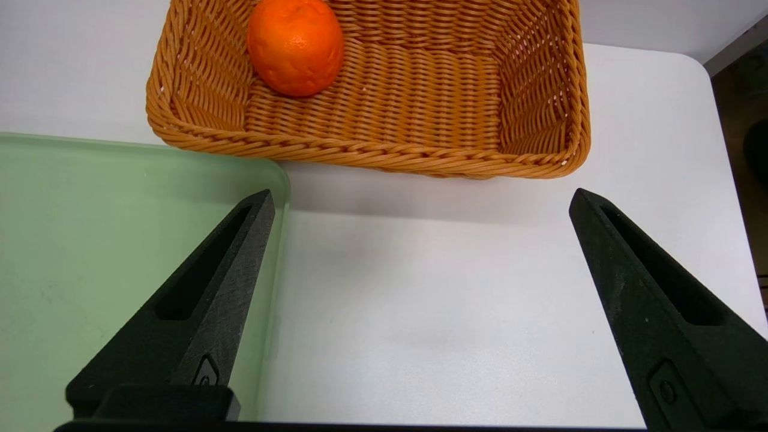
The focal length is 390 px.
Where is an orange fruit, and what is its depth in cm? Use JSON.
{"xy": [294, 30], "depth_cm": 27.7}
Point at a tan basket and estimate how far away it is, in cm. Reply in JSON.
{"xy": [454, 99], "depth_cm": 35.3}
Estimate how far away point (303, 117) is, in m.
0.335
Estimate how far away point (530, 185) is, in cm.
35.4
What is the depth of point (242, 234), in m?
0.096
